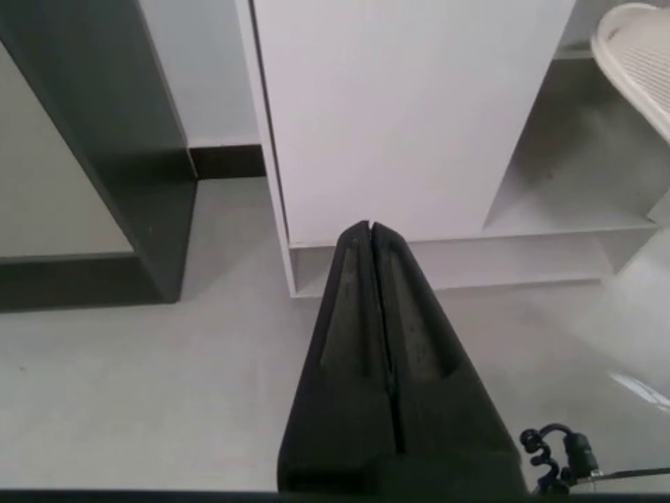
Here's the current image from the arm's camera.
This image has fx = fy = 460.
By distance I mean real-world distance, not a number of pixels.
[request] The spot at pixel [30, 235] is how far from the spot at pixel [536, 73]?
[reply] 53.6 cm.
[request] Which sits in front relative to the camera, the spot at pixel [536, 73] or the spot at pixel [30, 235]?
[reply] The spot at pixel [536, 73].
[request] How much farther off is the spot at pixel [239, 208] than the spot at pixel [143, 49]?
[reply] 17.4 cm.
[request] Let me check the distance from the spot at pixel [380, 90] to the spot at pixel [81, 90].
[reply] 27.4 cm.
[request] Please tell me whether the spot at pixel [64, 436] or the spot at pixel [380, 90] is farther from the camera.
[reply] The spot at pixel [64, 436].
